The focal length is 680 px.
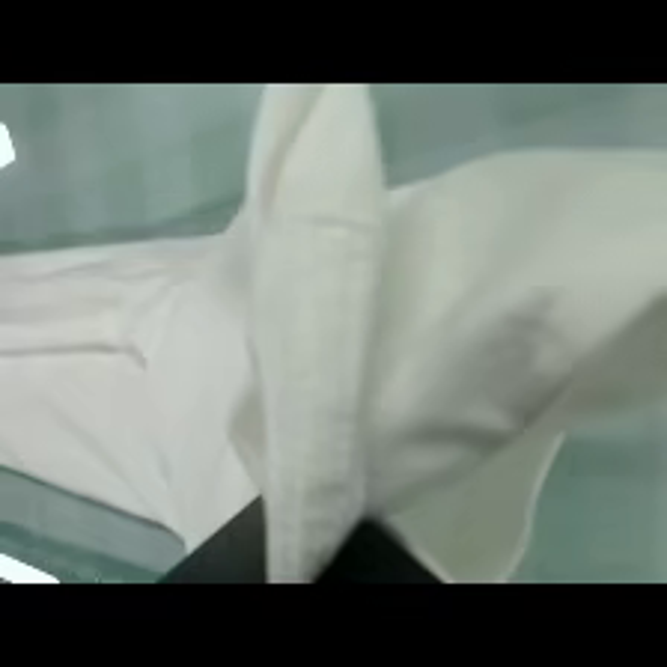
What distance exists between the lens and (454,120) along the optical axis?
9.28 inches

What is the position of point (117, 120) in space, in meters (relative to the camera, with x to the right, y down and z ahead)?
(-0.094, -0.137, 0.373)

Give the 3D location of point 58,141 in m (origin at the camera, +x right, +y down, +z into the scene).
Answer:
(-0.141, -0.140, 0.416)

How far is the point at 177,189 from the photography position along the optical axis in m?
0.34

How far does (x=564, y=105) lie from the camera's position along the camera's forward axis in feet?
0.68

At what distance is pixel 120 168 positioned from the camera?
0.38 meters

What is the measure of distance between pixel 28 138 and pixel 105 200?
0.312ft

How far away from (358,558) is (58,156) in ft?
1.18

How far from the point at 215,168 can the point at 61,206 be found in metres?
0.14

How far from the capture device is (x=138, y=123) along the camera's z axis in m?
0.36

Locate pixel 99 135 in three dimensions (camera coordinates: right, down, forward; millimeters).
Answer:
(-107, -133, 386)

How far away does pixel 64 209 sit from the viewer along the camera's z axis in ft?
1.37

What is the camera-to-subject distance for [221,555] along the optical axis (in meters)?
0.14

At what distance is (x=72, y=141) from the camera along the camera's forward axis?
1.331ft

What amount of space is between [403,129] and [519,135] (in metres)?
0.05

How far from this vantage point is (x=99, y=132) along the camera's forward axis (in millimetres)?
386

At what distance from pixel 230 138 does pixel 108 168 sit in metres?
0.10

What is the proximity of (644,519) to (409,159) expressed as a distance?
14.3cm
